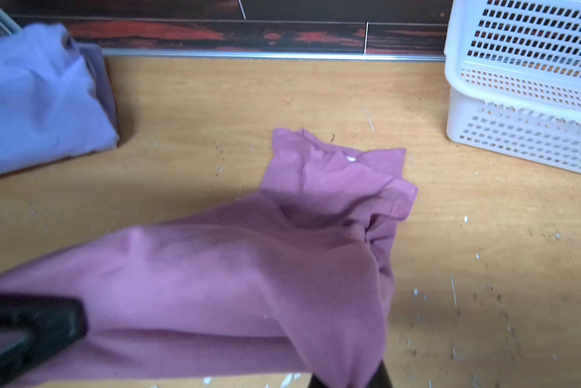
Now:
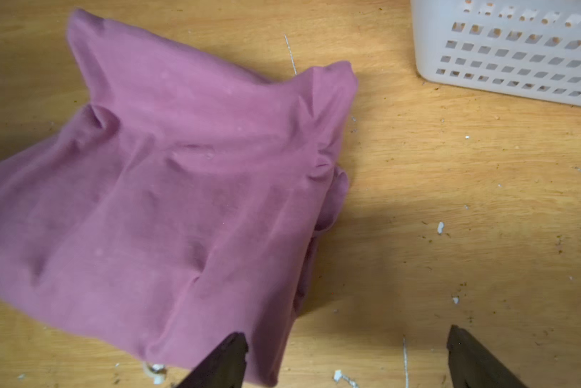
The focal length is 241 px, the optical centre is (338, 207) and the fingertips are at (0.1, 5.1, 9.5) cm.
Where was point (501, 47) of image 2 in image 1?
[495, 129]
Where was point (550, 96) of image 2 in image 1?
[519, 155]
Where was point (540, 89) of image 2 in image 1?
[514, 151]
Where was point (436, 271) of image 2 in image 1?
[466, 241]
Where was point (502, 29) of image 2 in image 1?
[496, 121]
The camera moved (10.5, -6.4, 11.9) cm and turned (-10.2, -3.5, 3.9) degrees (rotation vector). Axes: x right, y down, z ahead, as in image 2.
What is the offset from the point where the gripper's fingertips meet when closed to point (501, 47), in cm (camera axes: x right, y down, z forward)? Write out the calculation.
Same point in image 1: (495, 129)
Lens distortion: small
With the camera's turn undone = (495, 129) rotated by (10.2, 3.5, -3.9) degrees = (524, 60)
Shift in x = 524 - 501 = 23 px
Pixels from centre = 524 - 338 = 186 px
Depth = (focal length * move right - pixels from centre * move ahead) / shift = (241 * 10.5 - 186 * 11.9) / 23 = (2530.5 - 2213.4) / 23 = 317.1 / 23 = 13.8 cm
Right of the camera ≈ 9.3 cm
Down from the camera ≈ -8.6 cm
From the fingertips = (right, down, depth) - fingertips = (9.3, -8.6, 13.8) - (0.1, 5.1, 9.5) = (9.2, -13.7, 4.3) cm
Is that point where the fingertips would close? no
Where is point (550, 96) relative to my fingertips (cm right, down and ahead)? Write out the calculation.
Same point in image 1: (519, 155)
Lens distortion: small
With the camera's turn undone = (519, 155) rotated by (10.2, 3.5, -3.9) degrees = (550, 89)
Shift in y = 89 - 96 = -7 px, too small to triangulate
Estimated depth ≈ 18.1 cm
Right of the camera ≈ 16.0 cm
Down from the camera ≈ -7.8 cm
From the fingertips = (right, down, depth) - fingertips = (16.0, -7.8, 18.1) - (0.1, 5.1, 9.5) = (15.9, -12.9, 8.6) cm
Is that point where the fingertips would close? no
